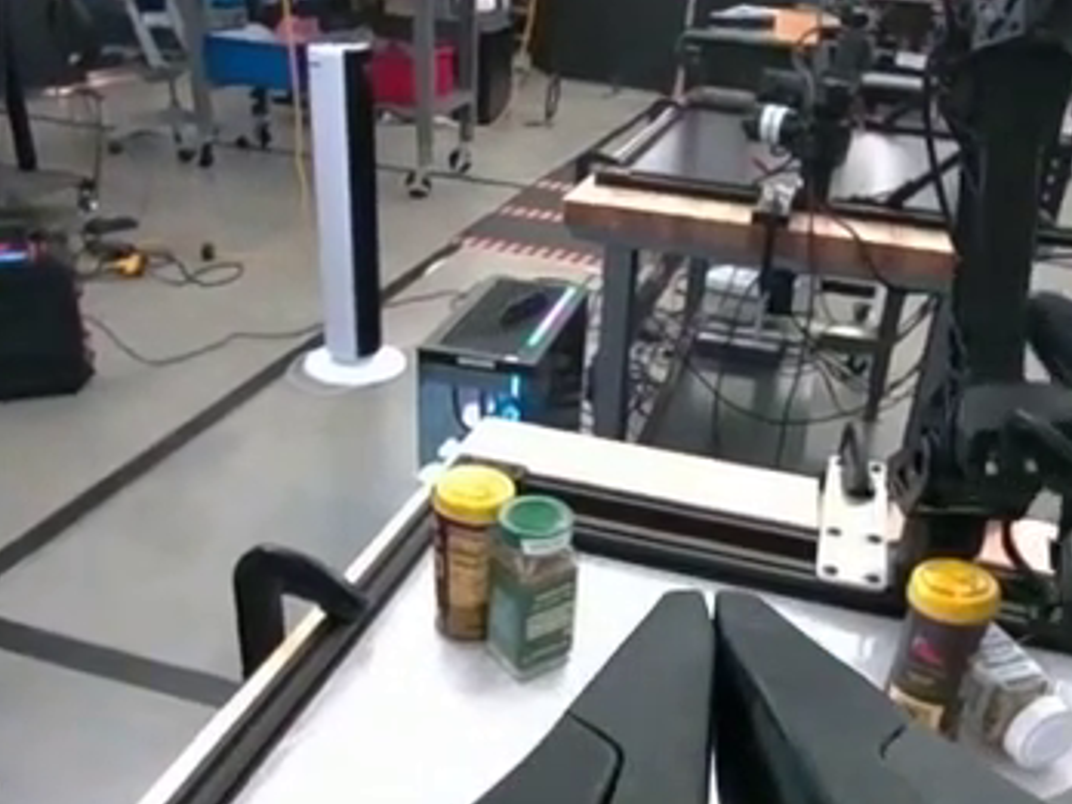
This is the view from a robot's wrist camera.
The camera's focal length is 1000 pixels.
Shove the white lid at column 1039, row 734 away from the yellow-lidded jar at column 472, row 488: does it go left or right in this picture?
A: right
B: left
A
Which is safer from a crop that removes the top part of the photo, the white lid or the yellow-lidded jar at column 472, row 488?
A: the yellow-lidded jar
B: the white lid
B
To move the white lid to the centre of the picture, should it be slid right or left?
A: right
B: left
B
